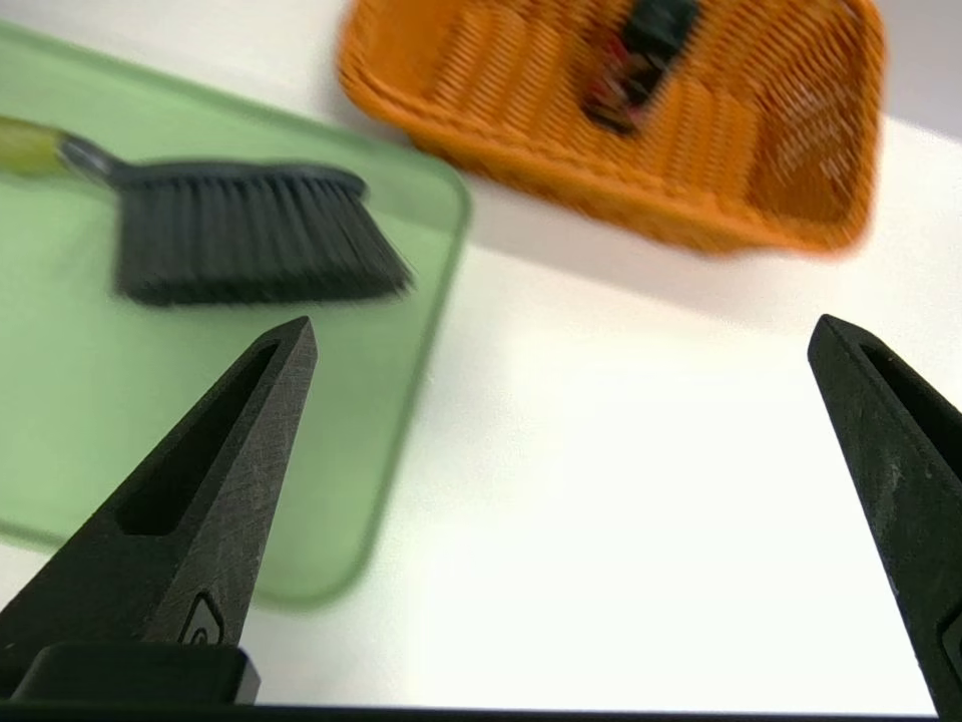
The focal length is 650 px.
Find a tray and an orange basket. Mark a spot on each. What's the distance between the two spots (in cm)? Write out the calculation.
Tray: pixel (29, 377), depth ~ 33.3 cm
Orange basket: pixel (742, 171), depth ~ 44.2 cm
Gap in the image plane ~ 43.0 cm
Depth gap = 44.2 - 33.3 = 10.9 cm
Distance = sqrt(gap in the image plane**2 + depth gap**2) = sqrt(43.0**2 + 10.9**2) = 44.4 cm
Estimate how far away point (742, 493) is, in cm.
38.5
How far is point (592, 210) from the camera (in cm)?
40.7
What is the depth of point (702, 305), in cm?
41.8
